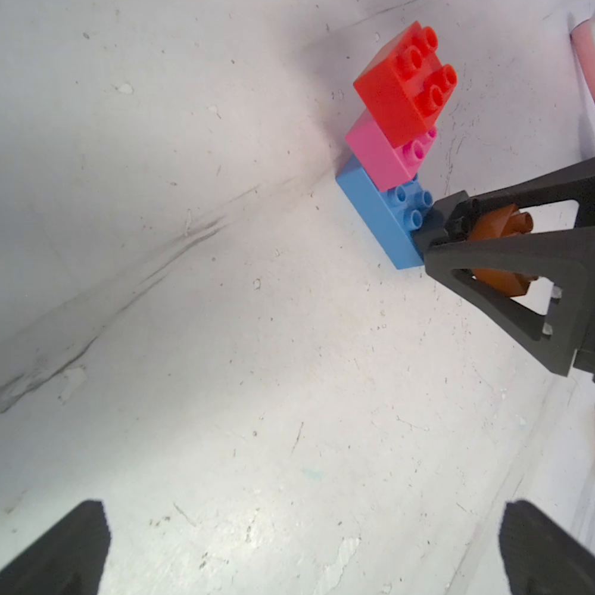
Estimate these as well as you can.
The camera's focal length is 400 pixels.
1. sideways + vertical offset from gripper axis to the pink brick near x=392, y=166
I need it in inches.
right by 1.5 inches; up by 2.2 inches
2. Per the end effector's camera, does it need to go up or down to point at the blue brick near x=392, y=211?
up
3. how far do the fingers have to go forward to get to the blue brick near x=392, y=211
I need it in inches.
approx. 5.4 inches
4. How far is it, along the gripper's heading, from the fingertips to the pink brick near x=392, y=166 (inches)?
approx. 4.9 inches
